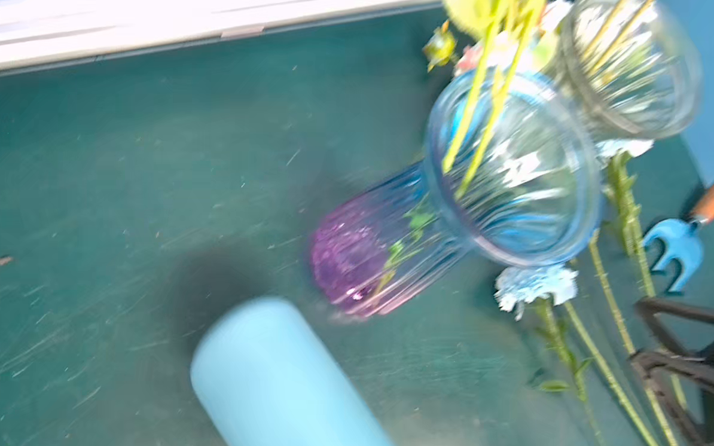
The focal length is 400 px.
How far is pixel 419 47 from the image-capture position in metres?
0.510

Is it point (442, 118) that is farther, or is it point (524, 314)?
point (524, 314)

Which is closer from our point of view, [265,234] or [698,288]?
[265,234]

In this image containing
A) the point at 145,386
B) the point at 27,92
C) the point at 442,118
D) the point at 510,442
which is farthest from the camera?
the point at 510,442

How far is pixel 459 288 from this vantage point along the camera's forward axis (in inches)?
17.41

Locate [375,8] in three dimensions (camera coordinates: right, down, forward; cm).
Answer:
(1.5, -20.3, 42.9)

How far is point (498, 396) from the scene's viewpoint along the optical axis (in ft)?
1.402

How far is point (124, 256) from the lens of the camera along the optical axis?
0.325 m

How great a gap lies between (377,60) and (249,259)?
0.266 meters

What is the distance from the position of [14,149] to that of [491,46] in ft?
1.232

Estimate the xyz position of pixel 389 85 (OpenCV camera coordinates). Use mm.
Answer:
(32, -144, 479)

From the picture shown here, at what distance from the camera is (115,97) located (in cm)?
35.8

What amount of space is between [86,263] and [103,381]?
94mm

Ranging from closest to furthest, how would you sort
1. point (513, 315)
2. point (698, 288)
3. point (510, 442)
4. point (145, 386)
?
point (145, 386), point (510, 442), point (513, 315), point (698, 288)

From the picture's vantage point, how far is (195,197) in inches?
14.26

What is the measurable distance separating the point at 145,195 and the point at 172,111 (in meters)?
0.085

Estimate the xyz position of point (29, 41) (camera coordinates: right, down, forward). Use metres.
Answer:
(-0.250, -0.130, 0.281)

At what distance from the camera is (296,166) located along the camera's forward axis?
41.0 cm

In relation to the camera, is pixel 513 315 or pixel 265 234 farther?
pixel 513 315

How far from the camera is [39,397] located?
27.5 cm

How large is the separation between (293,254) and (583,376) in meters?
0.346

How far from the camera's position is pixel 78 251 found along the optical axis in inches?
12.28

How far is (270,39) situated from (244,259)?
0.756 feet
